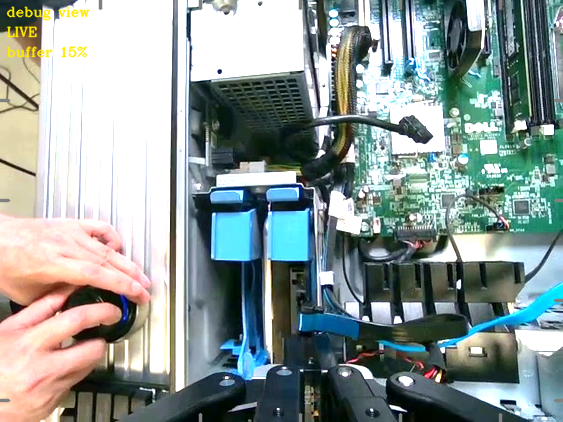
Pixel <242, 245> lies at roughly 7.3 inches from the camera.
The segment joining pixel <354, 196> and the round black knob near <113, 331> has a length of 10.3 inches.
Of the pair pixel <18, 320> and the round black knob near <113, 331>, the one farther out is the round black knob near <113, 331>.
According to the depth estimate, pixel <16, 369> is 10.0 inches from the camera.
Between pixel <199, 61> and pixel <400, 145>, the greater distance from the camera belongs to pixel <400, 145>.
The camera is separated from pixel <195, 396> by 3.7 inches.
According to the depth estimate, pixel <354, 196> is 12.4 inches from the camera.
